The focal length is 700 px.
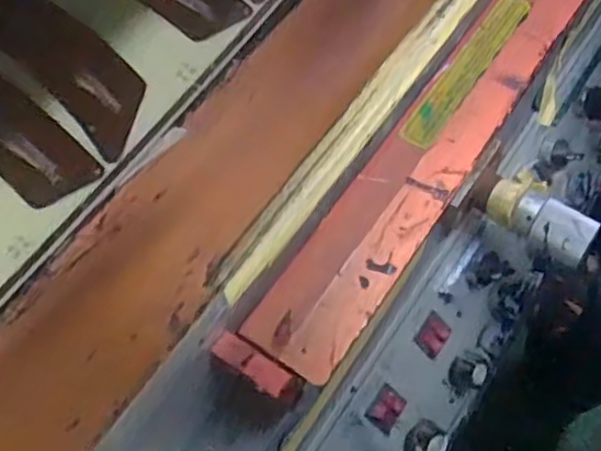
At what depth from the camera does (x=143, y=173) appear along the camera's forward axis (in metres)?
0.393

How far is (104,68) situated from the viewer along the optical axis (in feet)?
1.378

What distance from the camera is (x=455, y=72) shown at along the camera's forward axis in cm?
40.2

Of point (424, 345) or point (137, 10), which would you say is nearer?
point (137, 10)

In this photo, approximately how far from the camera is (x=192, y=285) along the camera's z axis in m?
0.362

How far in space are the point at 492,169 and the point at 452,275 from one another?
8.5cm

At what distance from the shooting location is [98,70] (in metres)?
0.420

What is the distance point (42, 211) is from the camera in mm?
391

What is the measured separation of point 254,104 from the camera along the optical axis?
1.303ft

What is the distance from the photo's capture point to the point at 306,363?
1.158 feet

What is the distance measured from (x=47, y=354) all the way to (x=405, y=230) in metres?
0.177

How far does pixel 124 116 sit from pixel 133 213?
58 mm

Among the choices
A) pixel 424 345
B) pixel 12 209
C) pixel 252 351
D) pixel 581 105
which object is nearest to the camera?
pixel 252 351

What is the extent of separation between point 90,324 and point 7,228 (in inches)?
2.83

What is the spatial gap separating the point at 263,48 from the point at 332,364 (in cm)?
18.3

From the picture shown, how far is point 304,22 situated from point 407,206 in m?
0.128

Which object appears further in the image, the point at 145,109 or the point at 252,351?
the point at 145,109

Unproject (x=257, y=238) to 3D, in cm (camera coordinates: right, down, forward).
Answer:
(-2.0, 0.6, 36.3)

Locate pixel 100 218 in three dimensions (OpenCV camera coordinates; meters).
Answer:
(-0.099, -0.005, 0.386)

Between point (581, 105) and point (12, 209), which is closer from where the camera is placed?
point (12, 209)

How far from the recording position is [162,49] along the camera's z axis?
0.419 meters

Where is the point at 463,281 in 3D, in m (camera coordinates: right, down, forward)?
(0.121, 0.042, 0.512)

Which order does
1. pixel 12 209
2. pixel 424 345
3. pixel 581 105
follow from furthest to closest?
pixel 581 105 → pixel 424 345 → pixel 12 209
